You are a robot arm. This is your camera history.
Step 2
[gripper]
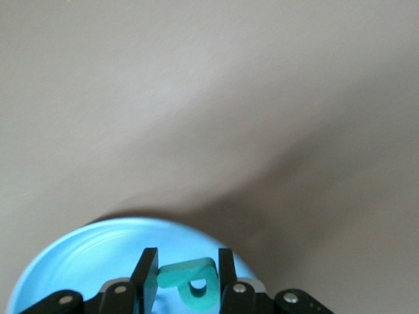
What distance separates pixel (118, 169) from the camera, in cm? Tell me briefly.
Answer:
Maybe 22.0 cm.
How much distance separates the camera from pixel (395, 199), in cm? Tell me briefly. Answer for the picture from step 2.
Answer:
About 22.2 cm.
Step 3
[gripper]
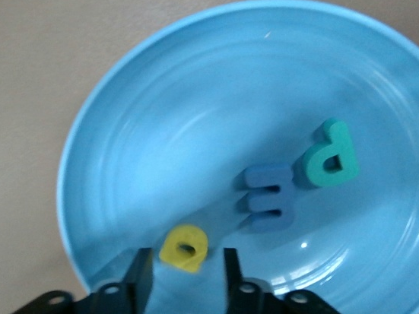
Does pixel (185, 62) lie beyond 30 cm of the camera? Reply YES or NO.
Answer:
NO.
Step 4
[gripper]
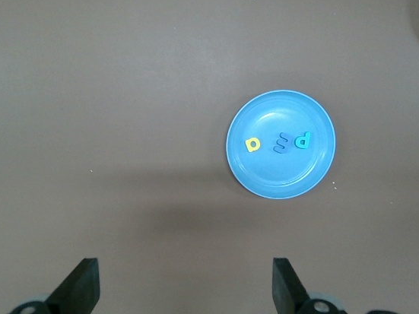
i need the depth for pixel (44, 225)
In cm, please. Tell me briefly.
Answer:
Looks like 56.6 cm.
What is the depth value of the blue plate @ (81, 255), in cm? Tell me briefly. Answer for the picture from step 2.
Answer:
Close to 22.0 cm.
